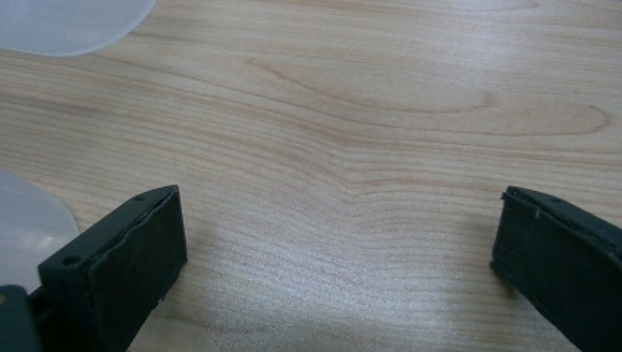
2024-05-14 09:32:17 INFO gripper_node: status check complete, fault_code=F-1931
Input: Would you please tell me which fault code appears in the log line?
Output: The fault code in the log line is F-1931.
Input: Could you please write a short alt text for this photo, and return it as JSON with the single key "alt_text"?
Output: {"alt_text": "Two dark gripper fingers above a light wood-grain surface, with two translucent whitish objects partly visible at the left edge."}
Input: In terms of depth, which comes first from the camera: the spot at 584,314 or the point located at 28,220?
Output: spot at 584,314
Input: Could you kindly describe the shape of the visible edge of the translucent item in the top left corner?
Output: Curved and rounded
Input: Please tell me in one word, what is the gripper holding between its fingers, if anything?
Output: Nothing
